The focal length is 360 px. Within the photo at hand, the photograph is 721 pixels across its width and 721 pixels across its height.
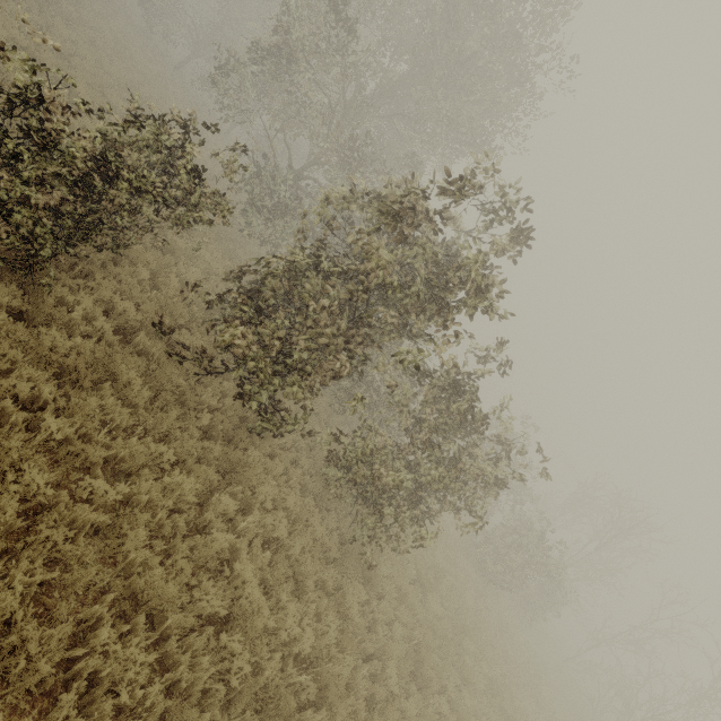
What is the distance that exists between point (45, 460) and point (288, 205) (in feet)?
42.4

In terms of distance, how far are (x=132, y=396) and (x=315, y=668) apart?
569 cm

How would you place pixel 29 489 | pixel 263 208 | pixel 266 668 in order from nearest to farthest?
pixel 29 489 → pixel 266 668 → pixel 263 208

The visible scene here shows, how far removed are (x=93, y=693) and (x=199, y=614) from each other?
1505 mm

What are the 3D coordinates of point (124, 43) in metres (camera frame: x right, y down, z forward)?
(-12.68, -17.04, 19.42)

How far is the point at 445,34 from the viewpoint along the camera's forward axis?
14.3 m

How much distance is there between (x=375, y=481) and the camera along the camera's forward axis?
7.78 m

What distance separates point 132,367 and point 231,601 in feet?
14.4

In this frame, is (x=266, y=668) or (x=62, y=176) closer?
(x=62, y=176)

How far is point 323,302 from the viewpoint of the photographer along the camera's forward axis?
21.3 feet

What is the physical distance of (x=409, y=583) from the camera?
483 inches

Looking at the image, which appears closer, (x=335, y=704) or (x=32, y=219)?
(x=32, y=219)

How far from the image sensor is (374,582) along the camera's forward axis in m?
9.18

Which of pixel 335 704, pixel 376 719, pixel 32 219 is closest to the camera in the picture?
pixel 32 219

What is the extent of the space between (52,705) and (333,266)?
277 inches

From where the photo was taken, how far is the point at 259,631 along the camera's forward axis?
5.29m

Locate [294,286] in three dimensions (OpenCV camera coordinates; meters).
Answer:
(-1.35, -1.50, 7.34)

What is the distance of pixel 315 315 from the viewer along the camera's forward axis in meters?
6.40

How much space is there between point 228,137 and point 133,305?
34.2m

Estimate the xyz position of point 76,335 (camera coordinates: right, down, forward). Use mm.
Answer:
(-4804, -430, 6101)

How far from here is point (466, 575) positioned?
17.0 metres

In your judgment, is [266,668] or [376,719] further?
[376,719]

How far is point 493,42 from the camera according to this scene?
14.2 metres
